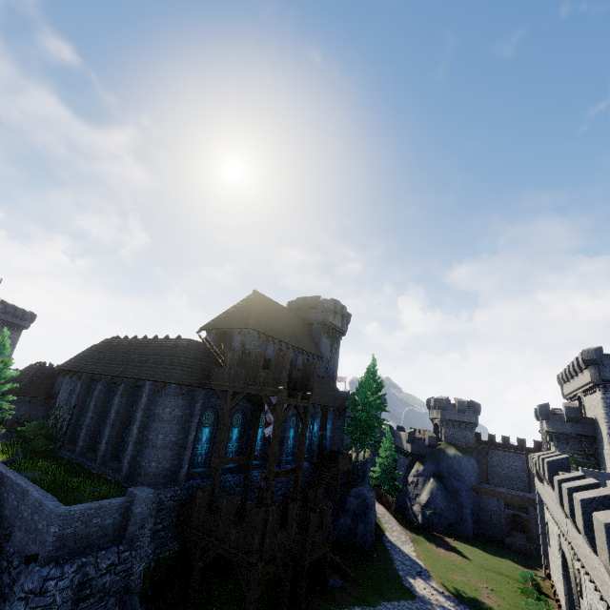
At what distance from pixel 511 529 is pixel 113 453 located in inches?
2005

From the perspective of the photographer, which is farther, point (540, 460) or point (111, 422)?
point (540, 460)

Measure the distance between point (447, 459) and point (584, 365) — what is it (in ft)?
72.8

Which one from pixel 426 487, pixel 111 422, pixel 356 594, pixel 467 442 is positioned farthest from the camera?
pixel 467 442

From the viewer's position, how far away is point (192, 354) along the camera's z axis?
21406mm

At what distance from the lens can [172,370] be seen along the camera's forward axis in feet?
64.2

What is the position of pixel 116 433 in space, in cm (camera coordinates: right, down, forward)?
(-1236, 842, 2003)

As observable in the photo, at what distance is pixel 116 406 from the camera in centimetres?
2073

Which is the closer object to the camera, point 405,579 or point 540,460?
point 540,460

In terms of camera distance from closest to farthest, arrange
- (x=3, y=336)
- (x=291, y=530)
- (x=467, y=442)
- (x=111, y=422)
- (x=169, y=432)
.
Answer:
(x=291, y=530) → (x=169, y=432) → (x=111, y=422) → (x=3, y=336) → (x=467, y=442)

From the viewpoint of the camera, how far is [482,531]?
133 ft

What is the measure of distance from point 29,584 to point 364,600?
818 inches

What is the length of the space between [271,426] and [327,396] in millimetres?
17725

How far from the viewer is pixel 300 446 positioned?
18594 millimetres

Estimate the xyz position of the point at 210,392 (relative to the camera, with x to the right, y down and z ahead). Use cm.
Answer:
(-670, 617, 2156)

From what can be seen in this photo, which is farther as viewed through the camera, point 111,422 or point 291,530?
point 111,422

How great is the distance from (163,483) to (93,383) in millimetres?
11018

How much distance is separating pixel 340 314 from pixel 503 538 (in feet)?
117

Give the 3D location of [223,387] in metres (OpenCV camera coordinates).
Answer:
(-5.19, 5.25, 19.42)

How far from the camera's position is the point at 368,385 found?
38.2 m

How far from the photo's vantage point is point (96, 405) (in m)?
22.4

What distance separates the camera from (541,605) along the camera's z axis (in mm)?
24047

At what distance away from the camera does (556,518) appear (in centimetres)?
2202
